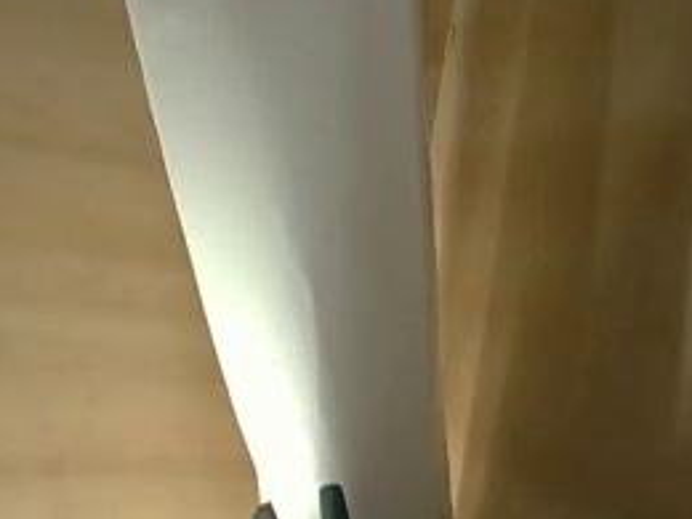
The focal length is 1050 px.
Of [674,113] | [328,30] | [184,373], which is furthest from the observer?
[184,373]

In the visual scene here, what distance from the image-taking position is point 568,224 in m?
0.157

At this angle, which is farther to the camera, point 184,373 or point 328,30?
point 184,373

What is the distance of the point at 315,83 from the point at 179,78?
0.014m

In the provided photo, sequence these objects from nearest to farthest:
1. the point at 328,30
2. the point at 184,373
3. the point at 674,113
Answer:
the point at 328,30, the point at 674,113, the point at 184,373

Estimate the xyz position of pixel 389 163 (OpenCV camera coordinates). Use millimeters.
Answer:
(5, -10, 117)

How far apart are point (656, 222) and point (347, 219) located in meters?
0.048

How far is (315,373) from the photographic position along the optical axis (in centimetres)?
11.5

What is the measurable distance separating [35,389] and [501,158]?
0.088 m

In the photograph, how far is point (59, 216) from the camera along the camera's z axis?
0.178 metres

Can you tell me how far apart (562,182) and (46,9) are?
8.7cm

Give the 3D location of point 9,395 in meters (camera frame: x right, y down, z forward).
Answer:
(-0.057, 0.023, 0.177)

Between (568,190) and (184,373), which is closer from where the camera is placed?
(568,190)

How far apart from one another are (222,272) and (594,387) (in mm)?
59

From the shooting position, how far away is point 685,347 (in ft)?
0.427

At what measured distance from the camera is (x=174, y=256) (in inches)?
7.31

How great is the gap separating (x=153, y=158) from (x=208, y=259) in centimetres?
7.0

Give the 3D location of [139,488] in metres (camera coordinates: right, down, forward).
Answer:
(-0.037, 0.041, 0.186)

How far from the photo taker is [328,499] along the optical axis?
115mm

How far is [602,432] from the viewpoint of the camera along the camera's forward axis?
0.143 m

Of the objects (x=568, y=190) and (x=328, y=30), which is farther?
(x=568, y=190)

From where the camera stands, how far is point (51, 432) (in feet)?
0.591

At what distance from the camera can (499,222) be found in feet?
0.572
